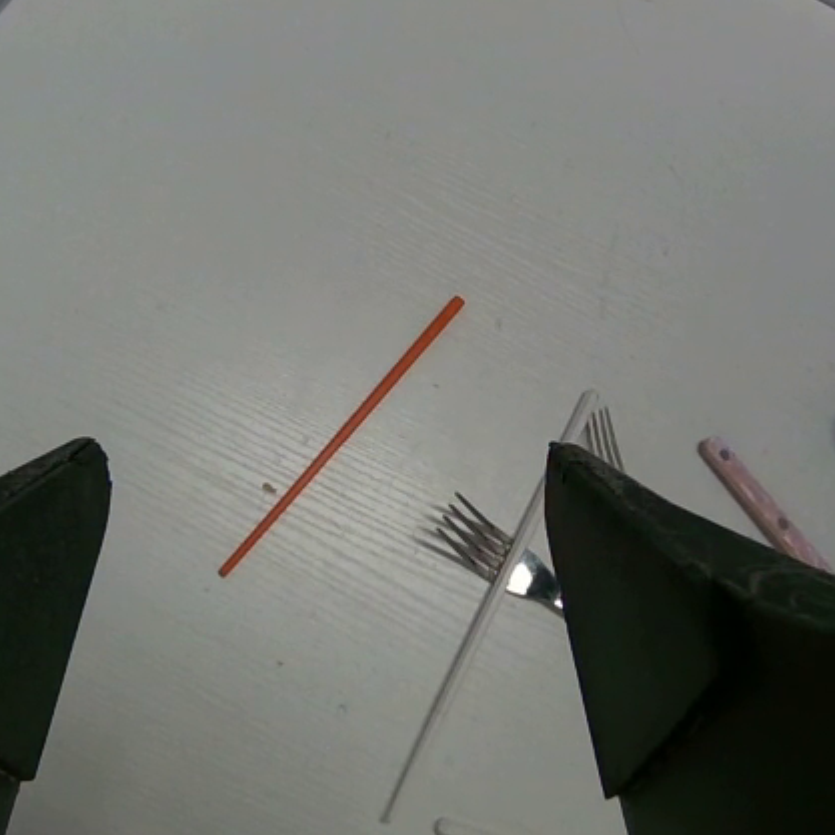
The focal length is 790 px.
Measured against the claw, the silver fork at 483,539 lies right.
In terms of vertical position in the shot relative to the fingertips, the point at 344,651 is further down.
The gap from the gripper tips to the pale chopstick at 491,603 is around 259 mm.
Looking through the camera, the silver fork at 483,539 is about 389 mm away.
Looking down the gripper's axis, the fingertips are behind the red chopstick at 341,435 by 140 mm.
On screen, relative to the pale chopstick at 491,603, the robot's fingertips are higher.
